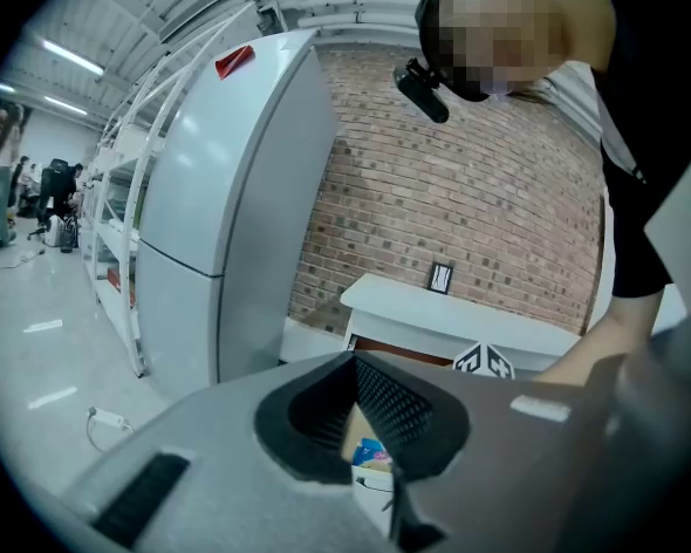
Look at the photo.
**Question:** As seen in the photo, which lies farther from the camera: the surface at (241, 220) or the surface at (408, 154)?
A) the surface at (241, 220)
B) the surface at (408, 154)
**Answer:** B

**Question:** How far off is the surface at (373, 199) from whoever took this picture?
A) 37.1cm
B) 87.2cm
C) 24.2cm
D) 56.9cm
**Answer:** B

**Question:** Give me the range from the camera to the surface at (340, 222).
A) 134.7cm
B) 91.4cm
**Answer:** B

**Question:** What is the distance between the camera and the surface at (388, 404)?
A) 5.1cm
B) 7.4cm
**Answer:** B

